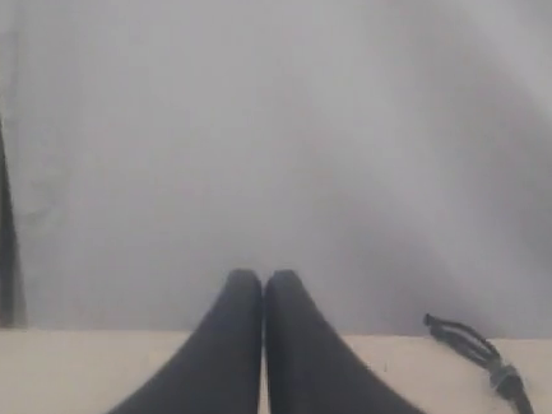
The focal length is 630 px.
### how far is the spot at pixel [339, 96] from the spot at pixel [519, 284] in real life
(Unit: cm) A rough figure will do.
Roughly 38 centimeters.

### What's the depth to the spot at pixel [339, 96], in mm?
It's 733 millimeters away.

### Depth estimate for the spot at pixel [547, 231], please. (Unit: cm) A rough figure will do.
Somewhere near 85 centimeters.

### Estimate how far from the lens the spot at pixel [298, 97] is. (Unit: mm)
Estimated at 726 millimeters.

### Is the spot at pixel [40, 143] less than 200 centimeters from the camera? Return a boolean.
True

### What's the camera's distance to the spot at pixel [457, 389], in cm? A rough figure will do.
Its depth is about 66 centimeters.

